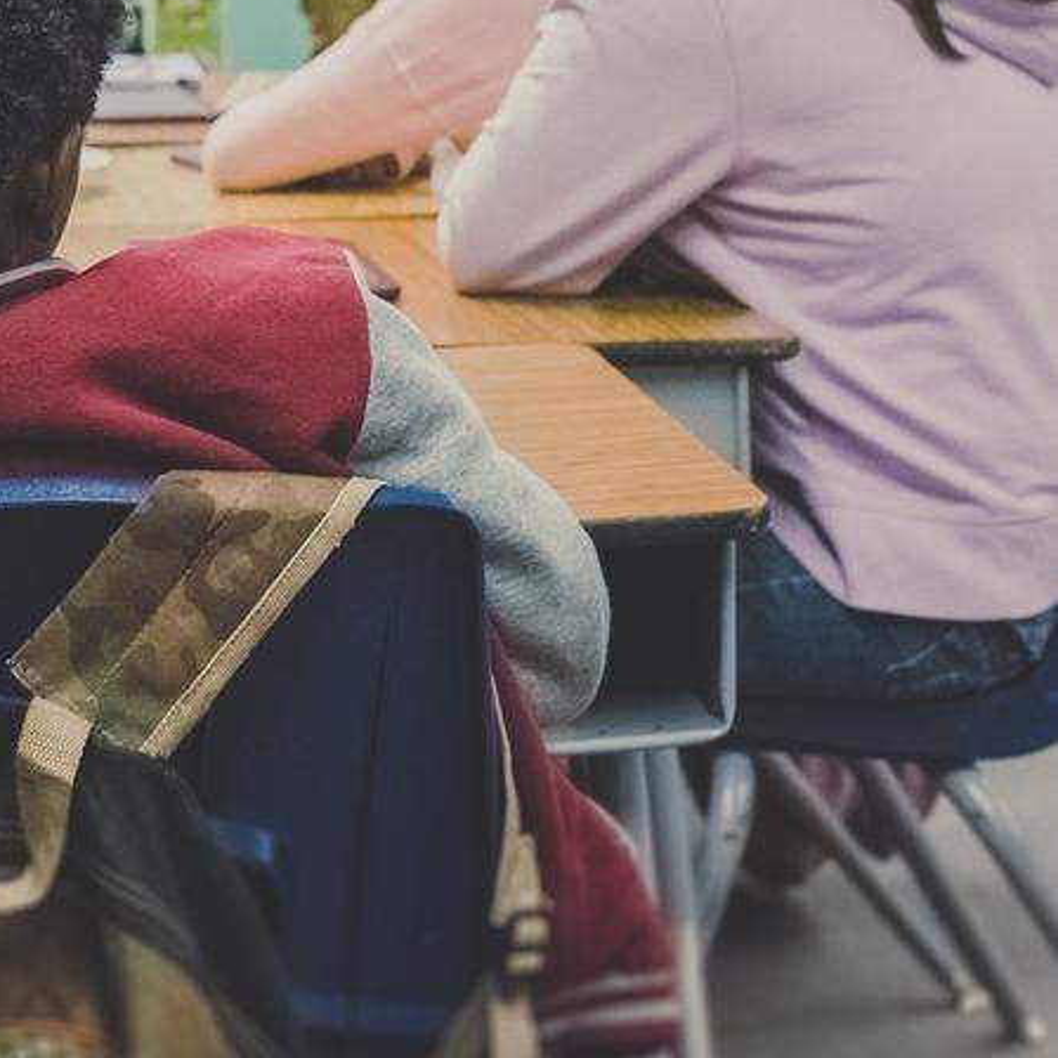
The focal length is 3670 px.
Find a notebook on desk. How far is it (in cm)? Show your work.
Position in the image: (154, 88)
Edges: (100, 90), (204, 88)
Size in pixels = sqrt((204 - 100)**2 + (90 - 88)**2) = 104 px
Real size ~ 12.1 cm
Depth = focal length * real size / size in pixels = 3670 * 12.1 / 104 = 427.0 cm
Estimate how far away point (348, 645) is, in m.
2.295
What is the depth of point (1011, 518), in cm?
299.9
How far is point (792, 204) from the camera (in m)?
3.065
